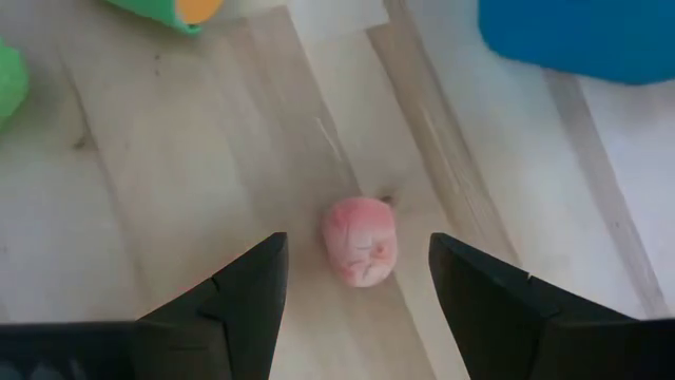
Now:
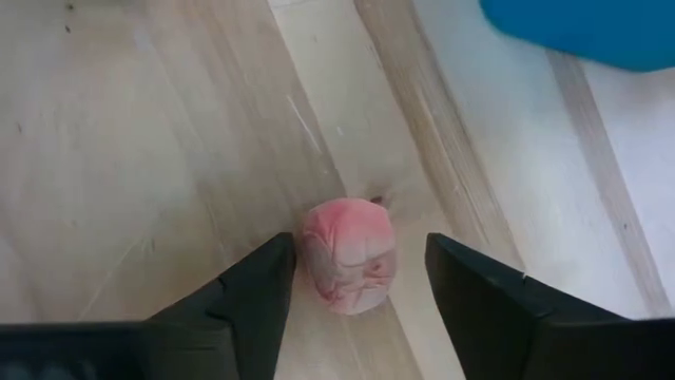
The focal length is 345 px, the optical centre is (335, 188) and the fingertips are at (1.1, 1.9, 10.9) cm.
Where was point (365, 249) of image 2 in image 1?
[371, 236]
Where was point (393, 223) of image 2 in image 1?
[395, 217]
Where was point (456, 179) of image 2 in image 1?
[455, 183]
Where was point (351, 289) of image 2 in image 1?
[360, 267]
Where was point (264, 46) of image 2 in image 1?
[297, 78]
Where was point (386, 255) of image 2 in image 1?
[388, 242]
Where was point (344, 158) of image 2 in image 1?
[361, 165]
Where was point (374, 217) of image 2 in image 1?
[380, 212]
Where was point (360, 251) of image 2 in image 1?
[367, 238]
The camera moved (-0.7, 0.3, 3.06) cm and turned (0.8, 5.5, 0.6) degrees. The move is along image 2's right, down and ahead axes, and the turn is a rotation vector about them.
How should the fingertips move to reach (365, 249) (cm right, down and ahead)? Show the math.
Match in image 1: (371, 236)
Lens distortion: small
Without the rotation = (371, 236) rotated by (-0.8, -5.5, -0.6) degrees = (338, 240)
Disparity in x = 338 − 365 = -27 px
Pixels from centre = 338 − 335 = 3 px
Depth = (focal length × move right − pixels from centre × move ahead) / disparity = (345 × (-0.7) − 3 × 3.06) / (-27) = (-241.5 − 9.18) / (-27) = -250.68 / (-27) = 9.3 cm
Right of the camera = (x − centre x) × depth / focal length = (365 − 335) × 9.3 / 345 = 0.8 cm
Down from the camera = (y − centre y) × depth / focal length = (249 − 188) × 9.3 / 345 = 1.6 cm
Offset = (right, down, depth) − fingertips = (0.8, 1.6, 9.3) − (1.1, 1.9, 10.9) = (-0.3, -0.3, -1.6) cm
Is that point where the fingertips would close? yes
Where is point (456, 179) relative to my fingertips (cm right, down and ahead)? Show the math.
Match in image 1: (455, 183)
Lens distortion: small
Without the rotation = (455, 183) rotated by (-0.8, -5.5, -0.6) degrees = (419, 187)
Disparity in x = 419 − 456 = -37 px
Pixels from centre = 419 − 335 = 84 px
Depth = (focal length × move right − pixels from centre × move ahead) / disparity = (345 × (-0.7) − 84 × 3.06) / (-37) = (-241.5 − 257.04) / (-37) = -498.54 / (-37) = 13.5 cm
Right of the camera = (x − centre x) × depth / focal length = (456 − 335) × 13.5 / 345 = 4.7 cm
Down from the camera = (y − centre y) × depth / focal length = (179 − 188) × 13.5 / 345 = -0.4 cm
Offset = (right, down, depth) − fingertips = (4.7, -0.4, 13.5) − (1.1, 1.9, 10.9) = (3.6, -2.3, 2.6) cm
Is that point where the fingertips would close? no
